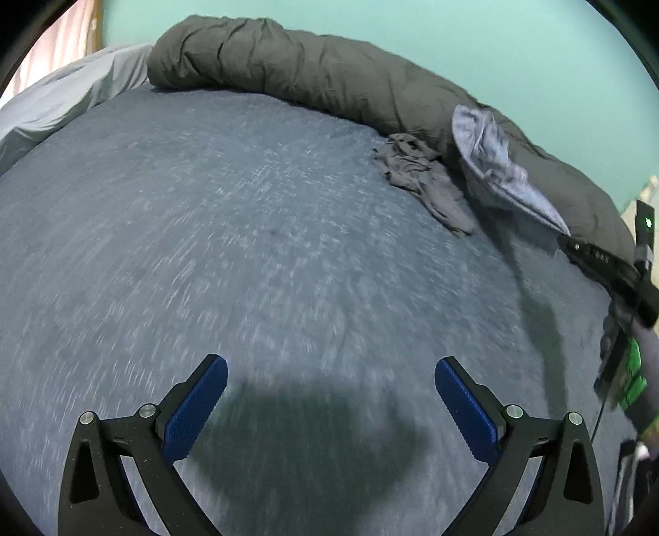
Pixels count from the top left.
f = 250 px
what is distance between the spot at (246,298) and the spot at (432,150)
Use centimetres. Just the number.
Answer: 44.7
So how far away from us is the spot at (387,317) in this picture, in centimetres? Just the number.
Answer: 22.1
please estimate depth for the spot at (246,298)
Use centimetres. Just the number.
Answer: 19.3
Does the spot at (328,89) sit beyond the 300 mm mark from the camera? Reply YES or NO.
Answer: YES.
